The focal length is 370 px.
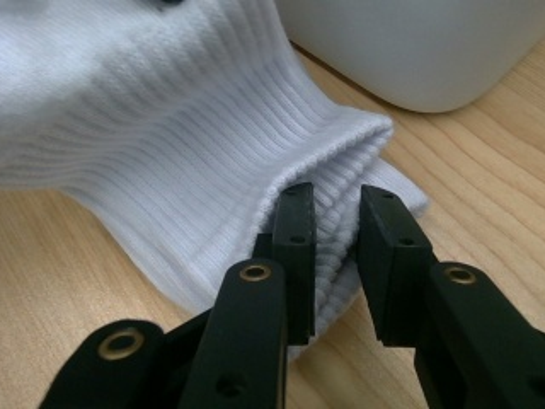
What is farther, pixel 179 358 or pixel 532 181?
pixel 532 181

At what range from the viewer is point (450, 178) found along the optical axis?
5.09 inches

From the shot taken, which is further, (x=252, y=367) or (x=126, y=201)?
(x=126, y=201)

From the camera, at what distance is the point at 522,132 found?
13.5 cm

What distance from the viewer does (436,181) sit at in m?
0.13

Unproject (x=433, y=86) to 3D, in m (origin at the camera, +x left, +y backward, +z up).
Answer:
(-0.056, -0.124, 0.041)

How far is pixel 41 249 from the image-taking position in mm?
130

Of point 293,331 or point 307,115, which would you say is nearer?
point 293,331

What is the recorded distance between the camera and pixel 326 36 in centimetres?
13.9

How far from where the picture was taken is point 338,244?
0.10 meters

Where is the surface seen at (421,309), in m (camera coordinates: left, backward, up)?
(-0.030, -0.072, -0.021)

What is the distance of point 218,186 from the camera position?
0.11m

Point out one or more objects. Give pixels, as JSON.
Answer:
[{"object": "sock", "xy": [159, 128]}]

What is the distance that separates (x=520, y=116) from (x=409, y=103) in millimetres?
48

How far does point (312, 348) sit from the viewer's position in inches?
4.28

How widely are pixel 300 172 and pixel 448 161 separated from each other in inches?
2.58

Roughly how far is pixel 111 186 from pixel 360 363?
8.7cm

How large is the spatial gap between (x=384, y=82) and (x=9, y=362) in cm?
14.9
